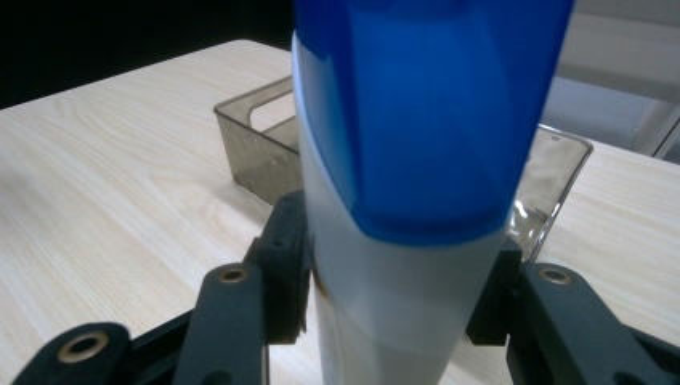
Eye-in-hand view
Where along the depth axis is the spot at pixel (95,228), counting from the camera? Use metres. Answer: The depth is 0.291 m.
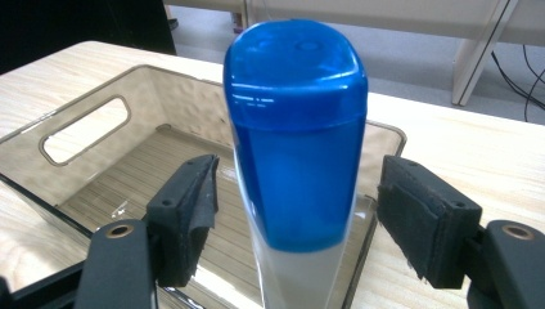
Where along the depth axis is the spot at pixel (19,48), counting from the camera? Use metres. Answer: The depth is 1.005 m.
